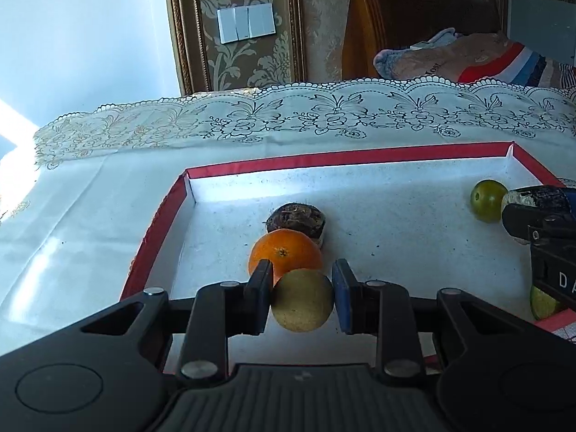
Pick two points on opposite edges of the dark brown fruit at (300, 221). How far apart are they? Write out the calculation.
True size ≈ 4.0 cm
Edge pixels: (271, 213), (324, 228)
Size in pixels = √((324 - 271)² + (228 - 213)²) = 55 px
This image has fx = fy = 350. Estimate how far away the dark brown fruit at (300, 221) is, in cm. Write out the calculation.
Distance from the camera = focal length × true size / size in pixels = 350 × 4.0 / 55 = 25.5 cm
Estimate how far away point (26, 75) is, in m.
0.56
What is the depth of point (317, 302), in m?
0.12
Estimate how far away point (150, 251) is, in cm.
21.0
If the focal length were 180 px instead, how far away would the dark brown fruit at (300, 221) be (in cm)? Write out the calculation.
Distance from the camera = focal length × true size / size in pixels = 180 × 4.0 / 55 = 13.1 cm
